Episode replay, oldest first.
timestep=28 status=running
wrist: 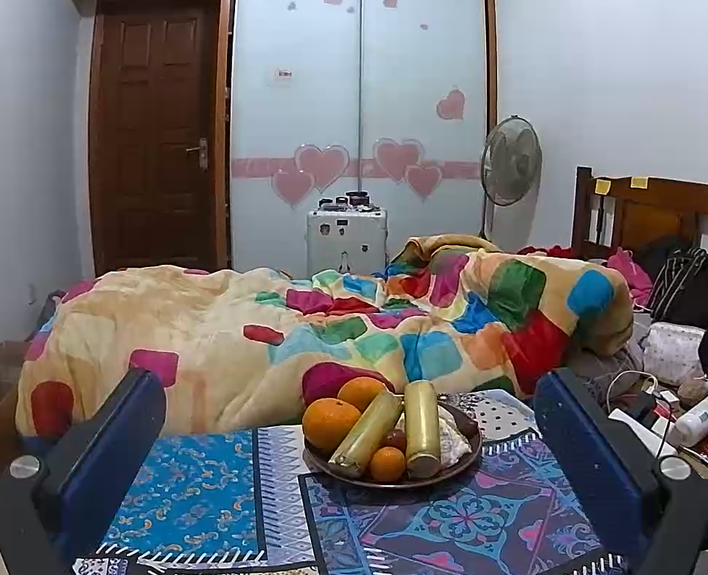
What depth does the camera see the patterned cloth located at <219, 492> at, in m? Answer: Around 0.41 m
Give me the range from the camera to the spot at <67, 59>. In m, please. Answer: Around 2.09 m
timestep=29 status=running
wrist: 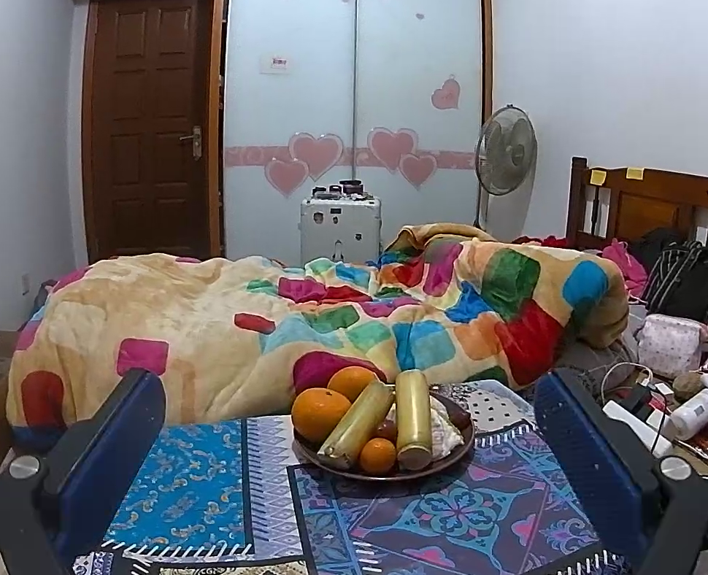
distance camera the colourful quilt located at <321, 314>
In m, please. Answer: Around 1.00 m
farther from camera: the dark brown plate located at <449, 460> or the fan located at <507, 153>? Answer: The fan
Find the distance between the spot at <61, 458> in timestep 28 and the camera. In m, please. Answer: Around 0.07 m
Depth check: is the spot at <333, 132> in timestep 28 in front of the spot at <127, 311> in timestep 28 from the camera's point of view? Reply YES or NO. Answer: NO
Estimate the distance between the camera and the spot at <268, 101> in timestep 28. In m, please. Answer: Around 2.14 m
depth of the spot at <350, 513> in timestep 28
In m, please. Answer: Around 0.39 m
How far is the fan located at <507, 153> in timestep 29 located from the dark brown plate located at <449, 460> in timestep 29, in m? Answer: Around 1.82 m
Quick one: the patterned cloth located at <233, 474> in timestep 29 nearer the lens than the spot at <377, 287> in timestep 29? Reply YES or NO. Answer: YES
